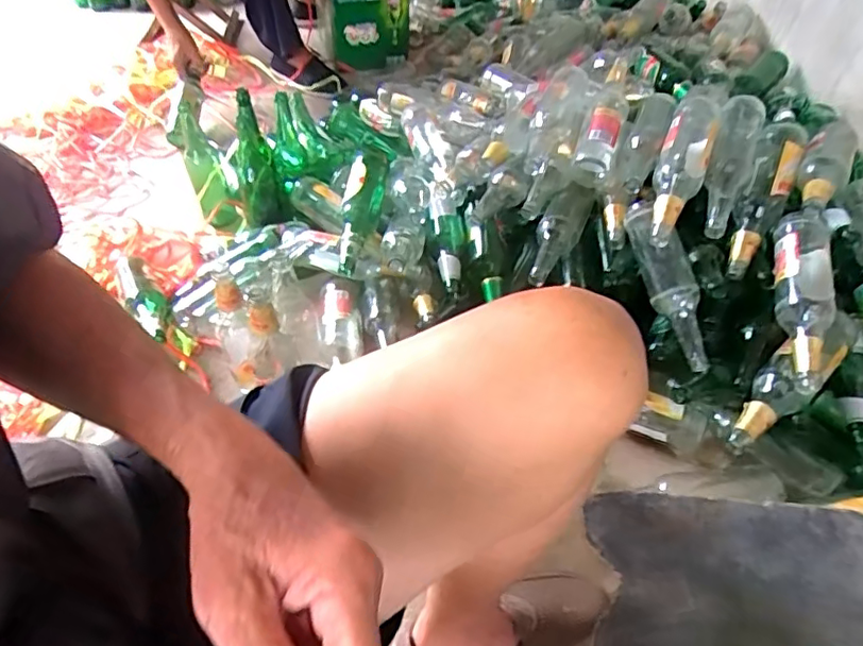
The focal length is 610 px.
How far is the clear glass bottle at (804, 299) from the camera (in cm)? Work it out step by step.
Endpoints: (792, 213), (808, 390)
Actual size ≈ 24.5 cm
Size in pixels = √((808 - 792)² + (390 - 213)²) = 178 px
Distance = focal length · actual size / size in pixels = 610 · 24.5 / 178 = 84.0 cm
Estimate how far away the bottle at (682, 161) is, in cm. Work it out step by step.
Endpoints: (701, 94), (658, 247)
Actual size ≈ 24.1 cm
Size in pixels = √((701 - 658)² + (247 - 94)²) = 159 px
Distance = focal length · actual size / size in pixels = 610 · 24.1 / 159 = 92.5 cm
